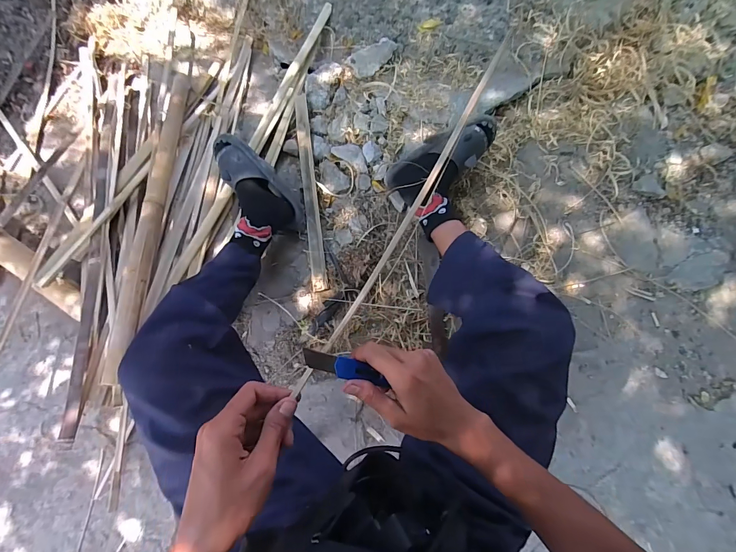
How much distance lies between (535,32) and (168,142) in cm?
110.4

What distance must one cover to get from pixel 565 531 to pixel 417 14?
1265 millimetres

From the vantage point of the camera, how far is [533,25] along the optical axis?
39.87 inches

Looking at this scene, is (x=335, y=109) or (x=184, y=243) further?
(x=335, y=109)

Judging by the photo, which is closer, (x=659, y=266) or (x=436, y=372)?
(x=436, y=372)

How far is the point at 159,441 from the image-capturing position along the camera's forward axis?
529 millimetres

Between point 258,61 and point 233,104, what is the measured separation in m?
0.202

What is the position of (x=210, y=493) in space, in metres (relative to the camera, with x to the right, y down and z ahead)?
(-0.122, 0.169, 0.271)

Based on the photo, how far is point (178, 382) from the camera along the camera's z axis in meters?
0.554

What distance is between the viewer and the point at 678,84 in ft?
3.541

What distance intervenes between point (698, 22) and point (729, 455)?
1.267m

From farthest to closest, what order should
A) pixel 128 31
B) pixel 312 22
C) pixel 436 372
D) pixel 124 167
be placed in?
pixel 128 31 → pixel 312 22 → pixel 124 167 → pixel 436 372

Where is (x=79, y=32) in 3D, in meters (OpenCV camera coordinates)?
(-0.998, -0.843, 1.210)

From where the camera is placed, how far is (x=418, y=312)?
0.890 metres

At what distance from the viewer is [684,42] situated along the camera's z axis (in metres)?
1.082

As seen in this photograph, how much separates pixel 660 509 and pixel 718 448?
20.5cm

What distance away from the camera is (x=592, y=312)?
2.981ft

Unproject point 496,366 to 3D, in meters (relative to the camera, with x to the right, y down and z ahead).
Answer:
(0.207, 0.146, 0.561)

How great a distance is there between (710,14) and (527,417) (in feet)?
4.887

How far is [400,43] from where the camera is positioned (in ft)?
3.481

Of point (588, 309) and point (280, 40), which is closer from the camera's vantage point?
point (588, 309)

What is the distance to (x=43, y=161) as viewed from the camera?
106.0 centimetres

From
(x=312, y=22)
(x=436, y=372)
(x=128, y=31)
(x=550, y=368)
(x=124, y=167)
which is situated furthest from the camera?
(x=128, y=31)
